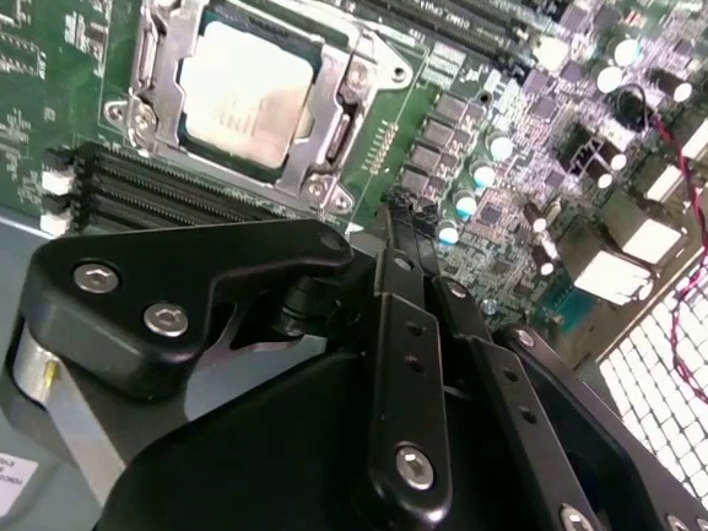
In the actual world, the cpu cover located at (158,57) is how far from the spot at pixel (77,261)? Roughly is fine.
12 centimeters

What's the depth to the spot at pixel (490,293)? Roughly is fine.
22 centimeters

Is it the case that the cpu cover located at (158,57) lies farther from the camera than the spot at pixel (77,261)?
yes

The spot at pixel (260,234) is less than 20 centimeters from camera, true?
yes

